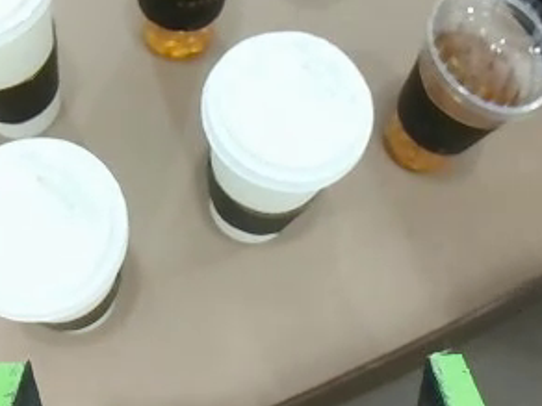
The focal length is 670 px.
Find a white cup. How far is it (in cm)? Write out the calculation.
Location: (286, 99)
Edges: (208, 142), (372, 127)
Size in pixels = sqrt((372 - 208)^2 + (142 - 127)^2) = 165 px
Physical size: about 8.5 cm
Depth = focal length * physical size / size in pixels = 670 * 8.5 / 165 = 34.5 cm
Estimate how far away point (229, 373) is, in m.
0.449
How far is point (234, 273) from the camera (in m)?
0.475
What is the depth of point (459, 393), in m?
0.114
